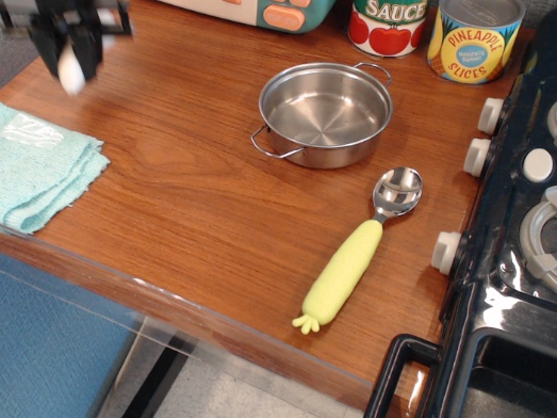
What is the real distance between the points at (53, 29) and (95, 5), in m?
0.043
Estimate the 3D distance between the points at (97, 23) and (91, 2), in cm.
1.8
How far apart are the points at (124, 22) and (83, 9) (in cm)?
3.1
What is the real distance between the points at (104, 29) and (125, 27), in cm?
1.6
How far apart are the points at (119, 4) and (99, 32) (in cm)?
3.1
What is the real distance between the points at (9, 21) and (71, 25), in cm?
4.9
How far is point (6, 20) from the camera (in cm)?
48.7
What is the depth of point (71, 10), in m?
0.465
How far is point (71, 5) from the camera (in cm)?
46.2
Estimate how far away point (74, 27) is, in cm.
48.3
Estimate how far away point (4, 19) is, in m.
0.486
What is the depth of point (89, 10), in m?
0.466
